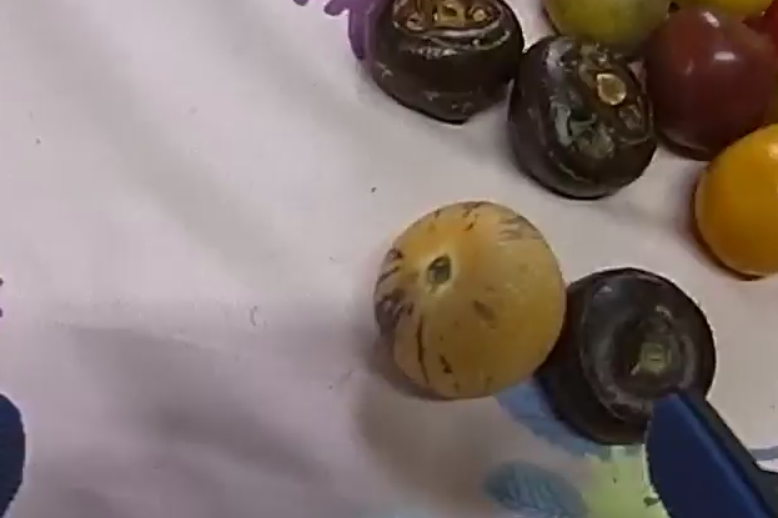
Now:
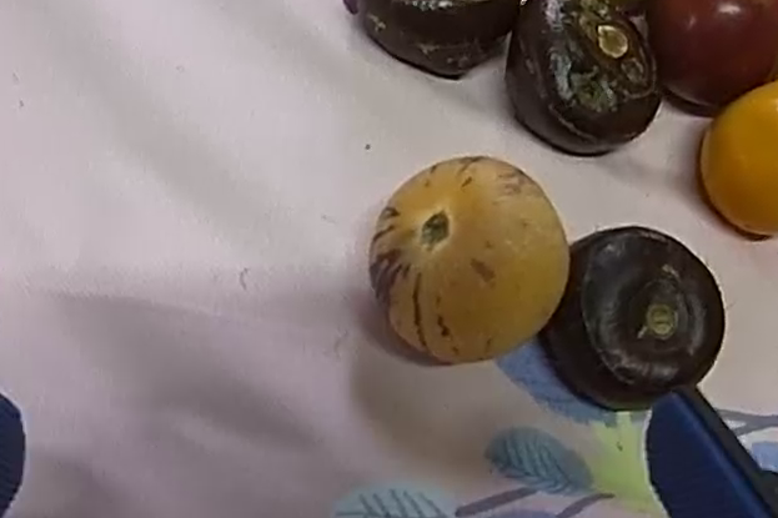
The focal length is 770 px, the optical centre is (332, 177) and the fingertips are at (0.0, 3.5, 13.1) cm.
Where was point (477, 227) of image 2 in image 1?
[479, 270]
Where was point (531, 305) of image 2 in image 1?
[530, 344]
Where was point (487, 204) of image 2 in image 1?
[489, 248]
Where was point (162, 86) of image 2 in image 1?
[175, 127]
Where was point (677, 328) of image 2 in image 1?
[670, 366]
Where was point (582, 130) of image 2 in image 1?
[581, 175]
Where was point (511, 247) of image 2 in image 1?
[511, 290]
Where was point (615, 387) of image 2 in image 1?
[609, 422]
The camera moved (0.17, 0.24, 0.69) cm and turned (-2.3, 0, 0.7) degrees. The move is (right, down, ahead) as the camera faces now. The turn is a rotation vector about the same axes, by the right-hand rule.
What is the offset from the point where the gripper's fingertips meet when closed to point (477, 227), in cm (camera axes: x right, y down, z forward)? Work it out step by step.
In image 1: (479, 270)
Lens distortion: small
Without the rotation = (479, 270) rotated by (2.3, 0, -0.7) degrees = (479, 237)
Shift in y = 237 - 227 = 10 px
Pixels from centre = 237 - 177 = 60 px
Depth = (focal length · move down - pixels from centre · move ahead) / shift = (770 · 0.24 - 60 · 0.69) / 10 = (184.8 - 41.4) / 10 = 143.4 / 10 = 14.3 cm
Right of the camera = (x - centre x) · depth / focal length = (477 - 332) · 14.3 / 770 = 2.7 cm
Down from the camera = (y - centre y) · depth / focal length = (227 - 177) · 14.3 / 770 = 0.9 cm
Offset = (right, down, depth) - fingertips = (2.7, 0.9, 14.3) - (0.0, 3.5, 13.1) = (2.7, -2.6, 1.2) cm
Would the fingertips close on that exact spot? no
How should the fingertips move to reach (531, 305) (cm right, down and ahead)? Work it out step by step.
In image 1: (530, 344)
Lens distortion: small
Without the rotation = (530, 344) rotated by (2.3, 0, -0.7) degrees = (530, 309)
Shift in y = 309 - 305 = 4 px, too small to triangulate
Estimated depth ≈ 14.8 cm
Right of the camera ≈ 4.0 cm
Down from the camera ≈ 2.5 cm
Offset = (right, down, depth) - fingertips = (4.0, 2.5, 14.8) - (0.0, 3.5, 13.1) = (4.0, -1.0, 1.7) cm
Would the fingertips close on that exact spot? no
